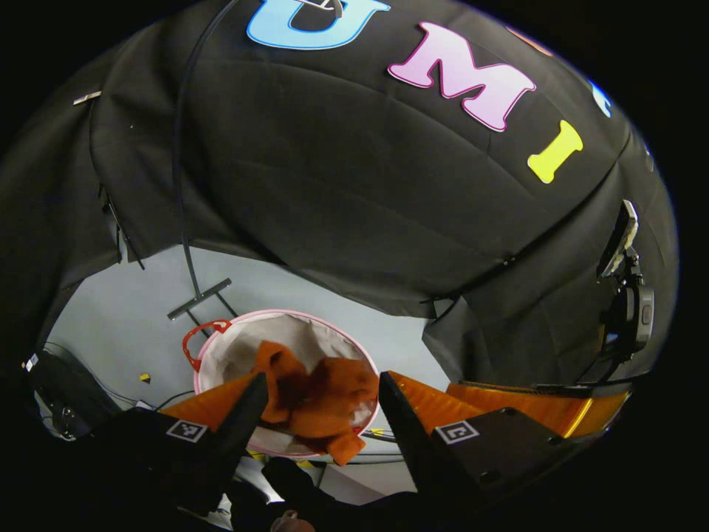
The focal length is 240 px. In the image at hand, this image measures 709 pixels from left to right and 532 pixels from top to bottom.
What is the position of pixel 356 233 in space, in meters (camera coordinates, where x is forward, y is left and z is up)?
(0.730, -0.007, 0.116)

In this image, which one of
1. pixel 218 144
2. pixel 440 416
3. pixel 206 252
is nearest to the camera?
pixel 440 416

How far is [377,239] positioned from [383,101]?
0.460 meters

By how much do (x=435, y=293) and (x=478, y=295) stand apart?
18.3 cm

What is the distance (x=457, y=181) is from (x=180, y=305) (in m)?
1.050

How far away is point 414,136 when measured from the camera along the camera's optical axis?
0.462m

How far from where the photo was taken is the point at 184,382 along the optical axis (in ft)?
1.923

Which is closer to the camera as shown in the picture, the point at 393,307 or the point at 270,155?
the point at 270,155

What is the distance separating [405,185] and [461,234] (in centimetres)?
24.1

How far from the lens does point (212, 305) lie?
2.607 ft

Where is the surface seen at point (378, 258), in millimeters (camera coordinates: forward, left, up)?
(804, -83, 27)

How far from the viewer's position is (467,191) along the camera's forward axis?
0.547 metres

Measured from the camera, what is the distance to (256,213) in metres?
0.722

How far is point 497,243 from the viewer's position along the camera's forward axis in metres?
0.637

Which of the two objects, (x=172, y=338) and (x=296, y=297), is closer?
(x=172, y=338)

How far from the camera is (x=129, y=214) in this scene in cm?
55.8

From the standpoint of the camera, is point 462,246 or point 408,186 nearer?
point 408,186

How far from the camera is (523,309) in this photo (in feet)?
2.094

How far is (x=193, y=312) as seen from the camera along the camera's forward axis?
0.744m

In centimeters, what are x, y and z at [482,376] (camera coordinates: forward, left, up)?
(74.0, -52.3, -48.0)

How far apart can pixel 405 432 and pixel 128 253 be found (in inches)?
45.05

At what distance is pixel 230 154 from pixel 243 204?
211mm

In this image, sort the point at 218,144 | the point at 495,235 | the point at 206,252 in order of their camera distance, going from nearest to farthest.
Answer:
the point at 218,144, the point at 495,235, the point at 206,252
